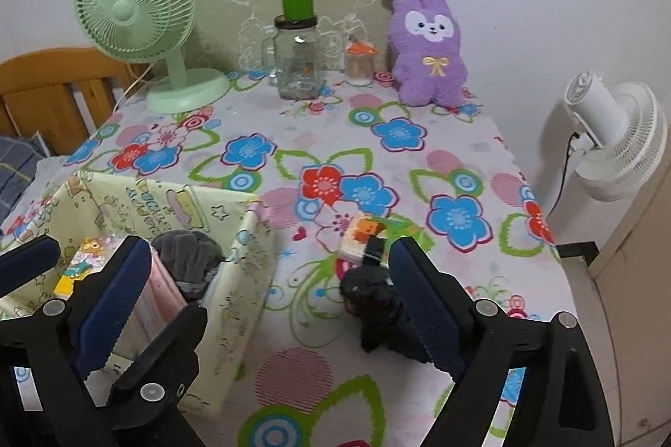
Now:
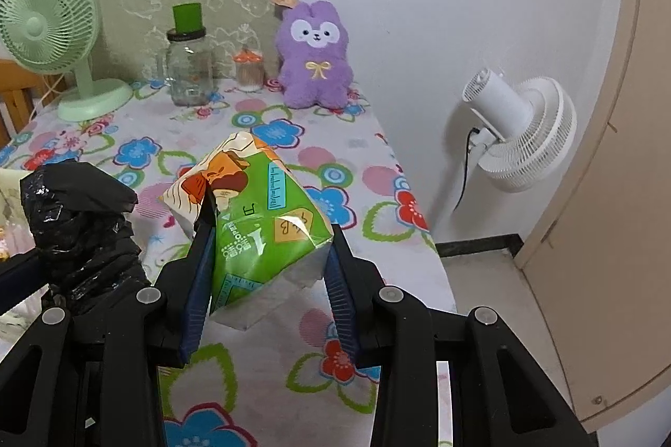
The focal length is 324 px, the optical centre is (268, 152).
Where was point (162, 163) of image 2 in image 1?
[281, 164]
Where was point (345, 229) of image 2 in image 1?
[483, 243]
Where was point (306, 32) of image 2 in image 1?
[421, 24]
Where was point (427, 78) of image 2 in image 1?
[529, 78]
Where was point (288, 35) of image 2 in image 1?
[402, 27]
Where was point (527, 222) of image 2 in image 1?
[604, 230]
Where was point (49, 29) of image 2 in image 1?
[140, 13]
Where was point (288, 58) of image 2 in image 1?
[403, 52]
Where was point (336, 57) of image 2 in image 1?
[452, 53]
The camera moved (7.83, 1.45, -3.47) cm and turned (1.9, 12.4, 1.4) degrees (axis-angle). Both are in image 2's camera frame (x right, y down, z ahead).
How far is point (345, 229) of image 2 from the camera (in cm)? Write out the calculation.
Same point in image 1: (483, 243)
Lens distortion: too large to triangulate
Depth by eye ≈ 34.7 cm
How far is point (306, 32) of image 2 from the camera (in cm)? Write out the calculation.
Same point in image 1: (421, 24)
Lens distortion: too large to triangulate
Depth by eye ≈ 56.8 cm
